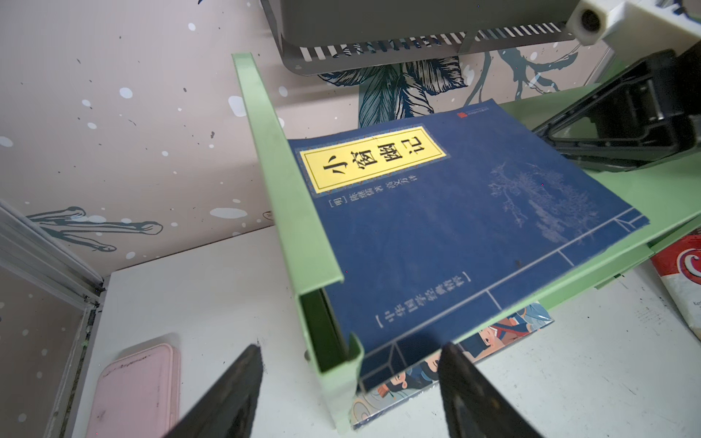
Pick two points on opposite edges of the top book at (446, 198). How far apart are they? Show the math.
Real size ≈ 13.0 cm
Edge pixels: (403, 119), (508, 310)
Size in pixels = √((508 - 403)² + (310 - 119)²) = 218 px
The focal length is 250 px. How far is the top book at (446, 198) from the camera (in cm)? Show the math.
Distance from the camera = focal length × real size / size in pixels = 250 × 13.0 / 218 = 14.9 cm
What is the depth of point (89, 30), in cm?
27.0
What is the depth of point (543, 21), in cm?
29.1
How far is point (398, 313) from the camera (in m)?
0.103
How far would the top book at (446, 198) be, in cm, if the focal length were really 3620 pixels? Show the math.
Distance from the camera = focal length × real size / size in pixels = 3620 × 13.0 / 218 = 215.9 cm
